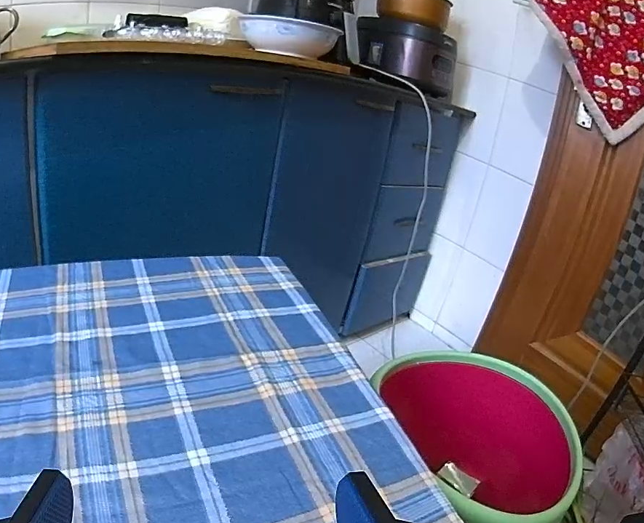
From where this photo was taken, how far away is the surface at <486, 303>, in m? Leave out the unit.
1.461
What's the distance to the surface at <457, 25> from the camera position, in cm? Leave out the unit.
131.0
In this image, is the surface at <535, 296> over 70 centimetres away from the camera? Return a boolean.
true
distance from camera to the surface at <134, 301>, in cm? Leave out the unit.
41.0
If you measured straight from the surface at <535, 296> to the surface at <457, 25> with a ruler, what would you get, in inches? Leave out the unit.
34.8
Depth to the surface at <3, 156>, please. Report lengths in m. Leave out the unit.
0.505
